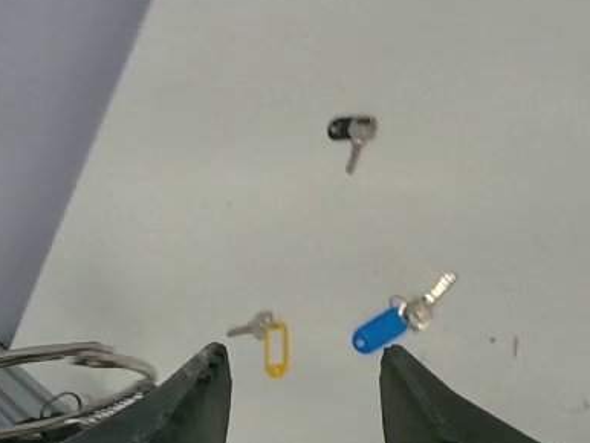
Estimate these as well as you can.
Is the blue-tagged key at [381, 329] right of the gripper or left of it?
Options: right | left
right
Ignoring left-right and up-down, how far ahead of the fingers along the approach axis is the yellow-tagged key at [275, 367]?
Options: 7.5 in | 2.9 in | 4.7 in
7.5 in
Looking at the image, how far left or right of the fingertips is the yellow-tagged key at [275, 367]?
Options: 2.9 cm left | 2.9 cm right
2.9 cm left
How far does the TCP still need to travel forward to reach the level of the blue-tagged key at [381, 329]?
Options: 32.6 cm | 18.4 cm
18.4 cm
